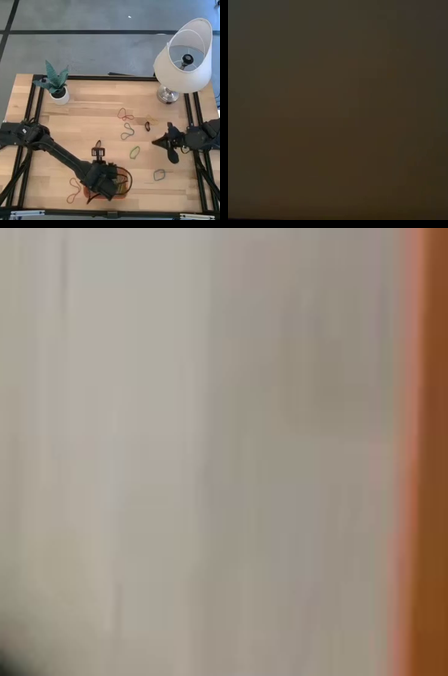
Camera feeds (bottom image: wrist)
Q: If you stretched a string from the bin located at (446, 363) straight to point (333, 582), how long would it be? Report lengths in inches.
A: about 2.1 in
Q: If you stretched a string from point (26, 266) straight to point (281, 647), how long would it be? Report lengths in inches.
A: about 4.2 in
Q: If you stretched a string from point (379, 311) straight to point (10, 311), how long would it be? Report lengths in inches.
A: about 3.5 in
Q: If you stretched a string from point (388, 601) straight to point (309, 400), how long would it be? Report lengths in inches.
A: about 1.8 in
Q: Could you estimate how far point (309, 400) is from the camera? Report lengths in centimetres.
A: about 21.4 cm
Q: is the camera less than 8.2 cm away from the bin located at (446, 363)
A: no
